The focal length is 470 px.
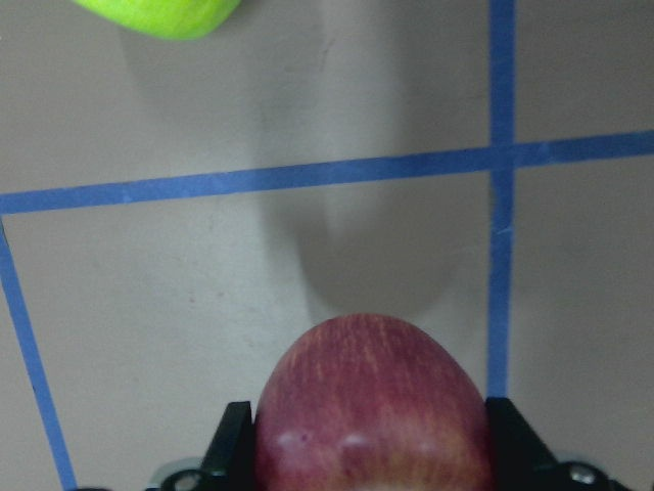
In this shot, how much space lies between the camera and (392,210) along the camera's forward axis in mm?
201

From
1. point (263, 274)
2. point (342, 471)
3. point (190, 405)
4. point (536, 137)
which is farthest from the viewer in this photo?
point (190, 405)

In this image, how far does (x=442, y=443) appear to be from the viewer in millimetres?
118

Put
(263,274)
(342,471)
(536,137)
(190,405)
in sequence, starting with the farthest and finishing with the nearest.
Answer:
(190,405)
(263,274)
(536,137)
(342,471)

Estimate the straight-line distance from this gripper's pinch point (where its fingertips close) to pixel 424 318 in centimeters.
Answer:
6.7

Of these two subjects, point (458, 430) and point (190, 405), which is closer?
point (458, 430)

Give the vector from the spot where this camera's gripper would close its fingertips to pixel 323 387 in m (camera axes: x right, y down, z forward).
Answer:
(-0.014, -0.020, -0.032)

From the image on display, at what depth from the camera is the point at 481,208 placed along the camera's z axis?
0.650 feet

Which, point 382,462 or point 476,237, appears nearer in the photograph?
point 382,462

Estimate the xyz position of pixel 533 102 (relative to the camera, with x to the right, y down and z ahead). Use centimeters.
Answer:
(8.0, -5.7, 18.5)

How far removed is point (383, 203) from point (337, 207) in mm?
20

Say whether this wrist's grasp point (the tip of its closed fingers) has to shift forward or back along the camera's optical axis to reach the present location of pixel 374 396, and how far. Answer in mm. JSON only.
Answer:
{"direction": "back", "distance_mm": 37}

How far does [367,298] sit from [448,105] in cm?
8.8

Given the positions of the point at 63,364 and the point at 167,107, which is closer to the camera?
the point at 167,107

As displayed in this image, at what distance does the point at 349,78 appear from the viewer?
18.9 centimetres

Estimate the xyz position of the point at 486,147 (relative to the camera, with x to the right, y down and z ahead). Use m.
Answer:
(0.064, -0.040, 0.192)

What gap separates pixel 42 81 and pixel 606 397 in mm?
281

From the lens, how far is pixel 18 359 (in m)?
0.238

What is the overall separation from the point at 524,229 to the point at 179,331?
16.2 centimetres

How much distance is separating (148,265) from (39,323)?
0.222 ft

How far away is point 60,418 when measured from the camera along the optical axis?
24.5cm

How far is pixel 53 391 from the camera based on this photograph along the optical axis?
0.241 metres

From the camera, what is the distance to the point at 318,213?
0.203 m

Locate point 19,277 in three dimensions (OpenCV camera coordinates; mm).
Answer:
(-147, 14, 225)

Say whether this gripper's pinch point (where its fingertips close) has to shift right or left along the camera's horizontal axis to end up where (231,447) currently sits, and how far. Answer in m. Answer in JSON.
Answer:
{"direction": "left", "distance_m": 0.037}

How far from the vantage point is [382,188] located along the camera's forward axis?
0.653 feet

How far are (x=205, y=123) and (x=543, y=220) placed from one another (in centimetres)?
14.7
